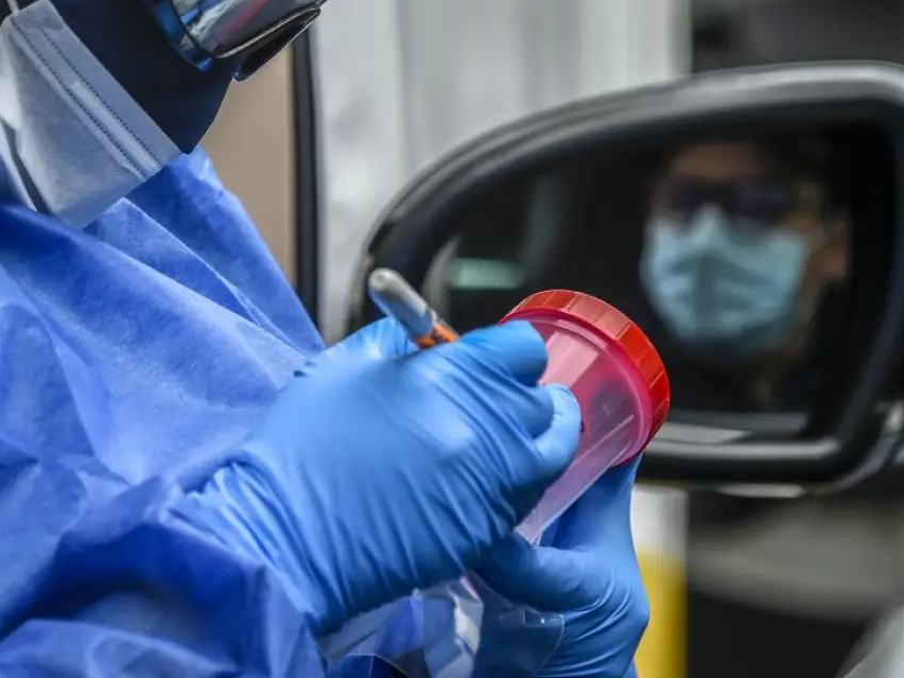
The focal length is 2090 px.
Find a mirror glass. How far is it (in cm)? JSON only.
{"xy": [698, 263], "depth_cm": 92.7}
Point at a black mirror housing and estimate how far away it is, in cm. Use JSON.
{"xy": [896, 296], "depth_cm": 70.2}
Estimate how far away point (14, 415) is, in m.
0.434
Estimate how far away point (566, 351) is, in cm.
46.1
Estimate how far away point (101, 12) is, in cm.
47.0
